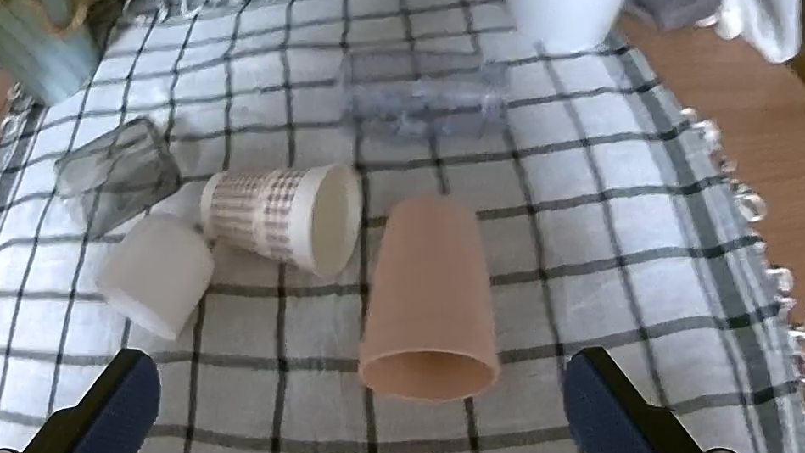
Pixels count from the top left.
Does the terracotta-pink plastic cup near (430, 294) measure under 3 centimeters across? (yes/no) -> No
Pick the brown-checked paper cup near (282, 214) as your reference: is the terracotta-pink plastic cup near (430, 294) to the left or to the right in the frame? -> right
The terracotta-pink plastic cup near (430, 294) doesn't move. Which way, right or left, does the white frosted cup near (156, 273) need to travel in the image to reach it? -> right
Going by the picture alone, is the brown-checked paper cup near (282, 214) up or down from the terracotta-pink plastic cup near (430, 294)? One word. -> up
